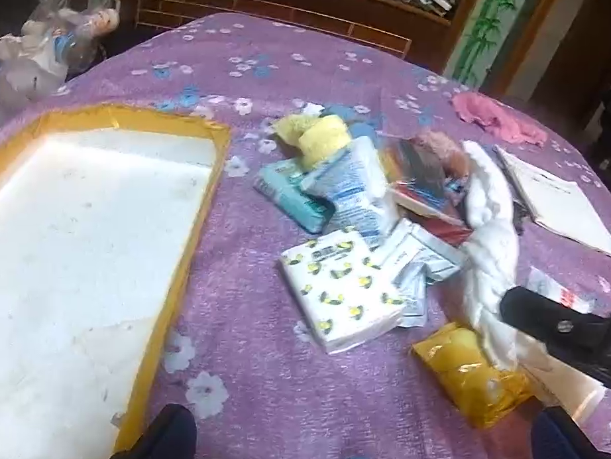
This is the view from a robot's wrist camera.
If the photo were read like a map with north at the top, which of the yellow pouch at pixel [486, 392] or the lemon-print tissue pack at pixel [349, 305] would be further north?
the lemon-print tissue pack
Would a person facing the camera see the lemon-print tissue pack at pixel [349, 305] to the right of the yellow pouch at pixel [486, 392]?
yes
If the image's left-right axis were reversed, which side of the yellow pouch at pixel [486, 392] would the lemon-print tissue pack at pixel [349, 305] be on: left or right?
right
